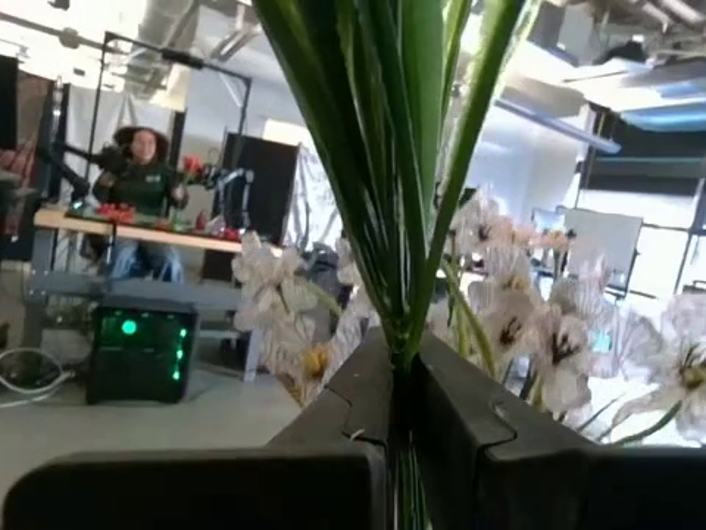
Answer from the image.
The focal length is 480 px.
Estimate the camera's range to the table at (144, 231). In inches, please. The camera sees the table at (144, 231) at a depth of 90.7 in.
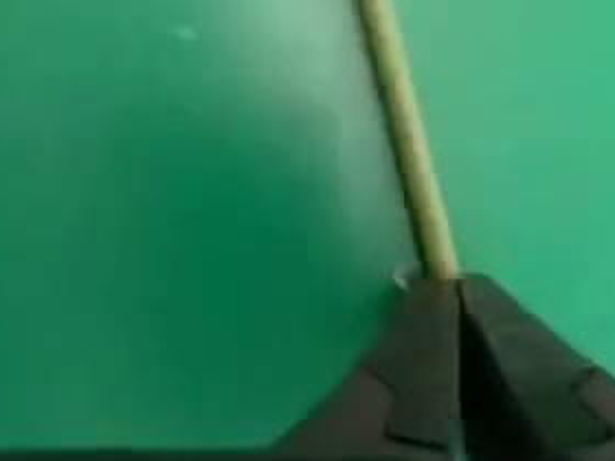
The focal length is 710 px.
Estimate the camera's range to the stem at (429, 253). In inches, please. The camera sees the stem at (429, 253) at a depth of 4.3 in.
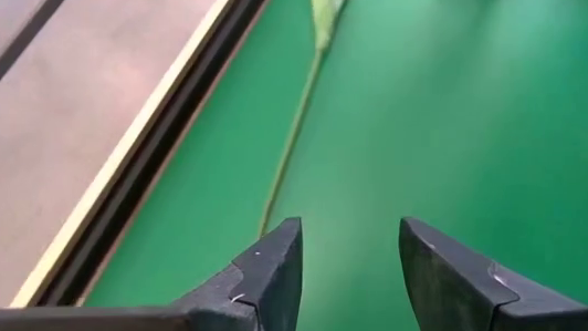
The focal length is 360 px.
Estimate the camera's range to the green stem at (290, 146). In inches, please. The camera sees the green stem at (290, 146) at a depth of 11.6 in.
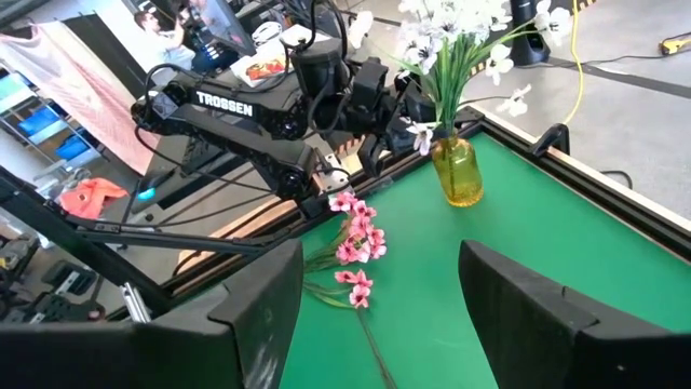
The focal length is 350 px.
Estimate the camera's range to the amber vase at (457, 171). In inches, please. The camera sees the amber vase at (457, 171) at a depth of 21.0 in.
